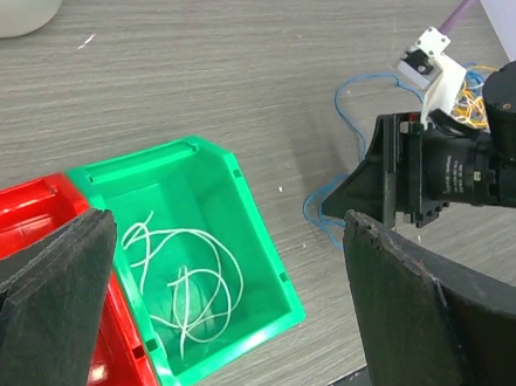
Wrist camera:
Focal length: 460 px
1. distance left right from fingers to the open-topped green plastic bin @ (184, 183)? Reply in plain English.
4.5 centimetres to the left to line up with the open-topped green plastic bin @ (184, 183).
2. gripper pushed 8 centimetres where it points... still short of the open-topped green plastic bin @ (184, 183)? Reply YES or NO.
YES.
